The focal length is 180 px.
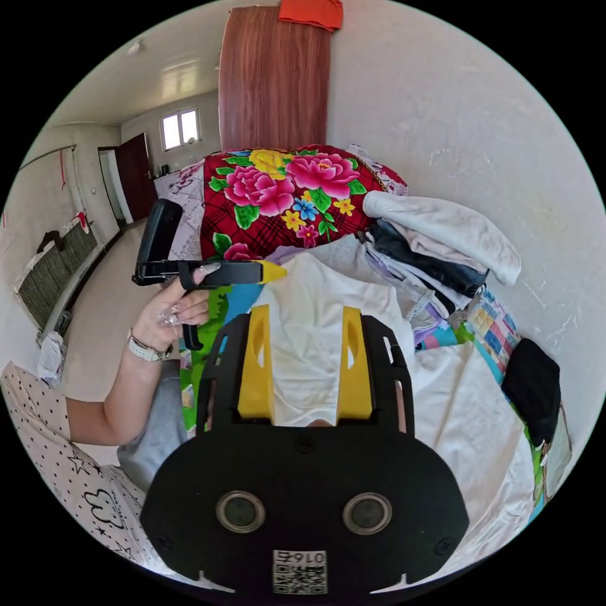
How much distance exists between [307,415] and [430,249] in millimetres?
441

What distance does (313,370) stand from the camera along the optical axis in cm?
27.3

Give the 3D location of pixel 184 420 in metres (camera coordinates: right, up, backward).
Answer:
(-0.221, -0.207, -0.241)

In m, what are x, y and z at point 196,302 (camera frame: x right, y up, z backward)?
(-0.140, 0.007, -0.204)

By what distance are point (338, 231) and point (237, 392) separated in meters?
0.58

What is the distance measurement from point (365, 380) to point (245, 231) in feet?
1.63

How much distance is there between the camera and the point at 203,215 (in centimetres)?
43.7

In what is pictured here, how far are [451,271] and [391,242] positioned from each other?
177 millimetres

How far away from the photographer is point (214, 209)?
0.45m

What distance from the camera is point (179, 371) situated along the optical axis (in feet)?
1.03

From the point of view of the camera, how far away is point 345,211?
0.56m

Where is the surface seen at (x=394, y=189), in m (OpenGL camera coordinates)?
(0.378, 0.502, -0.597)

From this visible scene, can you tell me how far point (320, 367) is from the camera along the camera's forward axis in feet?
0.89

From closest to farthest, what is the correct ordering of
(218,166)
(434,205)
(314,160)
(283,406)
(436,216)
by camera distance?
(283,406), (436,216), (434,205), (218,166), (314,160)

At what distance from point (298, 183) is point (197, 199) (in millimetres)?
359

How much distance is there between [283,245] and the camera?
19.56 inches

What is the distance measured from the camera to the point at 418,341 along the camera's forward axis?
349mm

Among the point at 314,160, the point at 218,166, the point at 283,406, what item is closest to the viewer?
the point at 283,406

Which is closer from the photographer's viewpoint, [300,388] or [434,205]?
[300,388]

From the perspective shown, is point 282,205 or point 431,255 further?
point 282,205

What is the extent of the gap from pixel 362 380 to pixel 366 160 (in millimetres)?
939

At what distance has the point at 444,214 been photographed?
349 mm

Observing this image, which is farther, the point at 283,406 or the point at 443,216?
the point at 443,216
